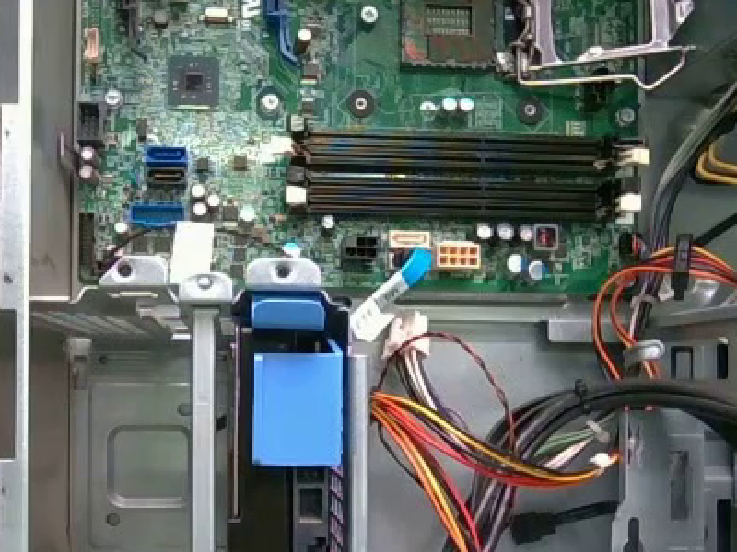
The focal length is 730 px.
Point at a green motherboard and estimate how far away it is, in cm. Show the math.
Position in the image: (290, 76)
Edge pixels: (80, 106), (634, 106)
Apparent size = 634 - 80 = 554 px
True size ~ 24.3 cm
Distance = focal length * true size / apparent size = 730 * 24.3 / 554 = 32.0 cm
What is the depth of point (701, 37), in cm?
29.4
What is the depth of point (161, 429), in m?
0.325
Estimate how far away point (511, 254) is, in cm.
31.9
